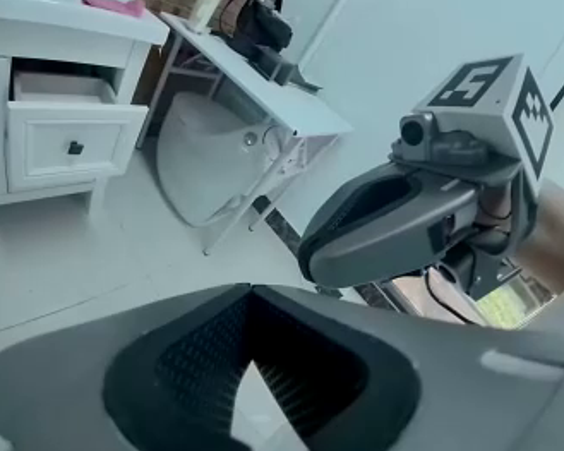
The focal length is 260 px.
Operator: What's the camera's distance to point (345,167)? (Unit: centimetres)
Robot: About 133.5 centimetres from the camera.
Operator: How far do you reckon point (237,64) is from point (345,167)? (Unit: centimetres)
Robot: ~76.9 centimetres
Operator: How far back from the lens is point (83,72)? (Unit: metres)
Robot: 0.549 metres.
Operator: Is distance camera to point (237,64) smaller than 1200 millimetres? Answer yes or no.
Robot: yes
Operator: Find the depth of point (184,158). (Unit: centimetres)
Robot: 104.4 centimetres, roughly.
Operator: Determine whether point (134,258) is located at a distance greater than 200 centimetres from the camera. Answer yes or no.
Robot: no
